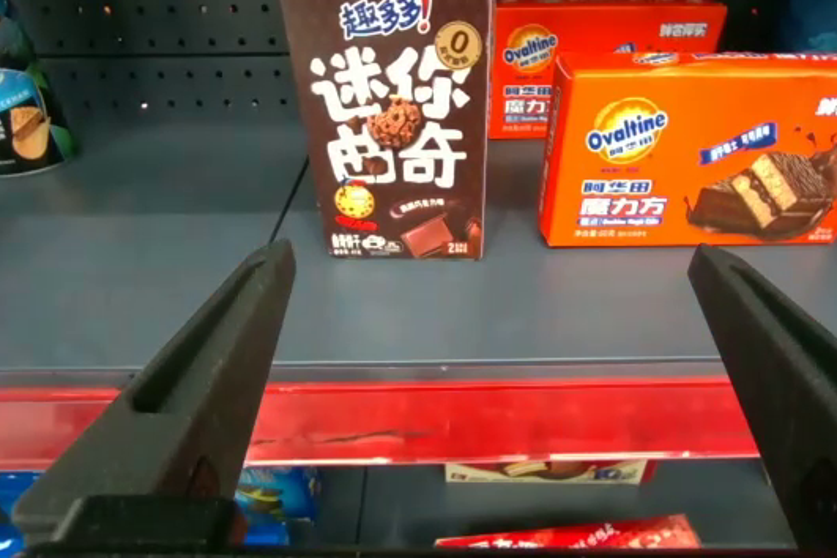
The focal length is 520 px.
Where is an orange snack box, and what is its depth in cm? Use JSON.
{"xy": [714, 148], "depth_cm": 26.1}
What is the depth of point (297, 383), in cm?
23.3
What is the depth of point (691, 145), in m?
0.260
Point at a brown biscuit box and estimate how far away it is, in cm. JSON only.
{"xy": [386, 125], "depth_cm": 24.3}
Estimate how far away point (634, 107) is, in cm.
24.6
